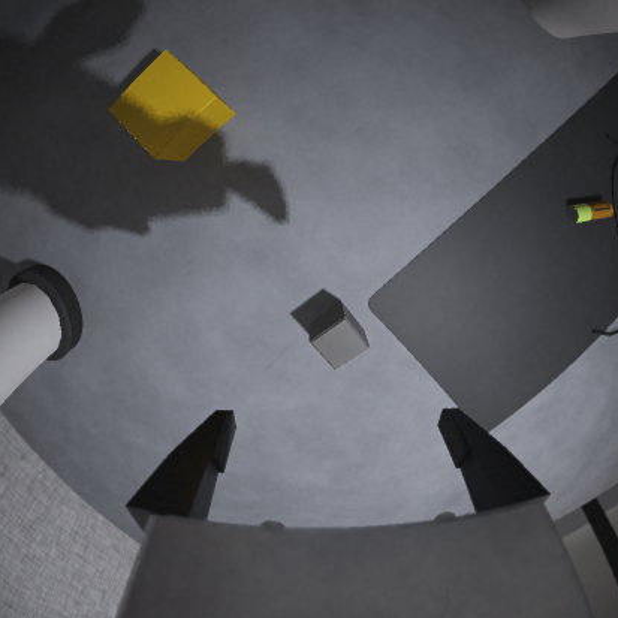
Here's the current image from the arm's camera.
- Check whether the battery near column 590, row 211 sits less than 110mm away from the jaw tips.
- no
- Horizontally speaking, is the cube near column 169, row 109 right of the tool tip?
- no
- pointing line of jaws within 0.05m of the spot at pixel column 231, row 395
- no
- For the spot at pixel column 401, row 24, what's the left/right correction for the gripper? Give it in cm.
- Probably 4.8cm to the right.
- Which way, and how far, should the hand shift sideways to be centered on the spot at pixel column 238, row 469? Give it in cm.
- Probably 8.3cm to the left.
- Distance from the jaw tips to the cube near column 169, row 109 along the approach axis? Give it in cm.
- About 7.9cm, forward only.
